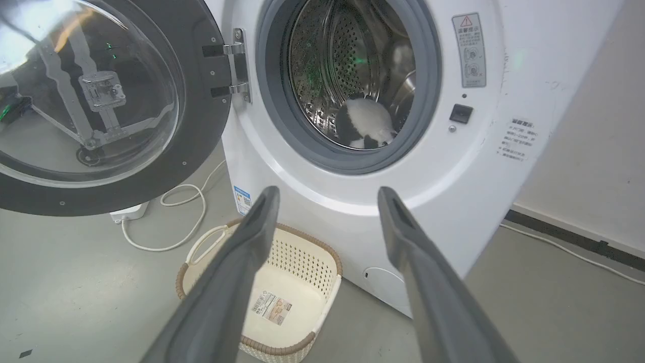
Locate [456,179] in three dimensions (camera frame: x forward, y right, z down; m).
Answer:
(0.341, 0.185, -0.002)

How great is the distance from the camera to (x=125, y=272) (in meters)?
0.640

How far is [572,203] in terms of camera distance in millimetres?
708

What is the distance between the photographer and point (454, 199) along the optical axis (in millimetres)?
355

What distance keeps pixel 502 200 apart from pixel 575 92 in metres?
0.142

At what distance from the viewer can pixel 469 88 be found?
296mm

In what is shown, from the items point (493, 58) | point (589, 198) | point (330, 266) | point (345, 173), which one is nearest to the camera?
point (493, 58)

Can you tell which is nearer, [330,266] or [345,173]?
[345,173]

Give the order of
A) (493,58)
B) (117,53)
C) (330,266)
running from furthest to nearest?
(330,266) > (117,53) > (493,58)

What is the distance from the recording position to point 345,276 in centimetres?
61.5

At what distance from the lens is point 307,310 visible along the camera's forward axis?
0.574 m

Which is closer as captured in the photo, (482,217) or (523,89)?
(523,89)

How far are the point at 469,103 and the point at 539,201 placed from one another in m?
0.698

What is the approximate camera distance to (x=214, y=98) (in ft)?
1.571

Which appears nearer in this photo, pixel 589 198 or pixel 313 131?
pixel 313 131

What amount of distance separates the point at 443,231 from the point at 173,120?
468mm

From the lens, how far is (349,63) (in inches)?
29.08

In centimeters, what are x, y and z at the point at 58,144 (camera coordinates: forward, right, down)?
(33.8, -38.3, -5.4)

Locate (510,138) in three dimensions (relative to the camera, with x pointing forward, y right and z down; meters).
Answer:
(0.280, 0.217, -0.049)

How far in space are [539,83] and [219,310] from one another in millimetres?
335

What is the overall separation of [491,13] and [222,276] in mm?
341

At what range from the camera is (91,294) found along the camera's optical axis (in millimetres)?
587

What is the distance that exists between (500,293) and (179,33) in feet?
2.978
